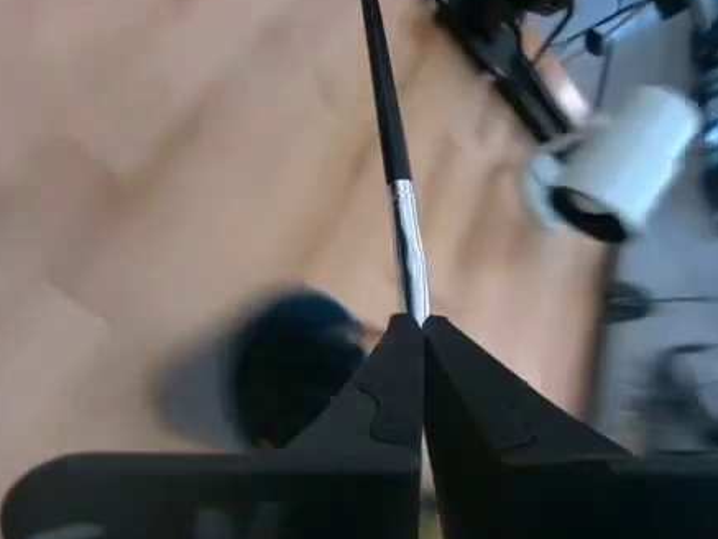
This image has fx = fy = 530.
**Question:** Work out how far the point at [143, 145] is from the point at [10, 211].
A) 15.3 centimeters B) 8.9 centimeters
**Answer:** B)

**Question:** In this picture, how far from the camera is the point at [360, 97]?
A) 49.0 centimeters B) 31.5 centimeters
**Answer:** A)

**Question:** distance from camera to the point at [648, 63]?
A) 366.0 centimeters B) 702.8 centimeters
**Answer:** A)

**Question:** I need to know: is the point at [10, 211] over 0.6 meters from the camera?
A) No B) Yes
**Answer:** A)

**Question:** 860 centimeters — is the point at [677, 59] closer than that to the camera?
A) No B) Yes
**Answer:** B)

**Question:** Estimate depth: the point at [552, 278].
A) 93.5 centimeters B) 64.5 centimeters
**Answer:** B)

